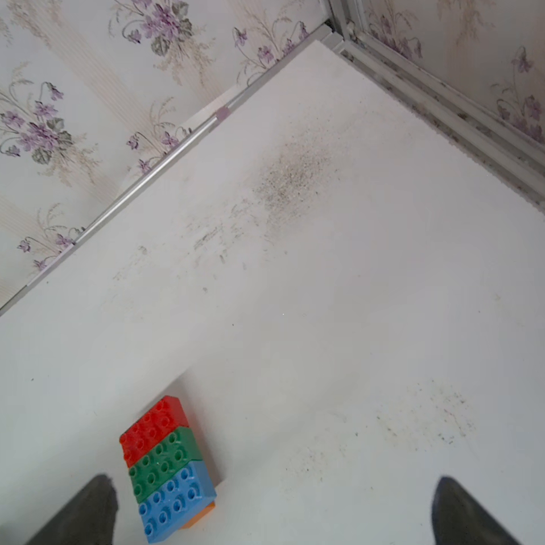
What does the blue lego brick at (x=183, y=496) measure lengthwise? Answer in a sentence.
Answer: The longest measurement of the blue lego brick at (x=183, y=496) is around 66 millimetres.
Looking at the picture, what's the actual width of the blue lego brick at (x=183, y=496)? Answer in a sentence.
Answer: Side to side, the width of the blue lego brick at (x=183, y=496) is about 35 millimetres.
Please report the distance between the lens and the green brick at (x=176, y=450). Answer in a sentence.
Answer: The camera sees the green brick at (x=176, y=450) at a depth of 336 millimetres.
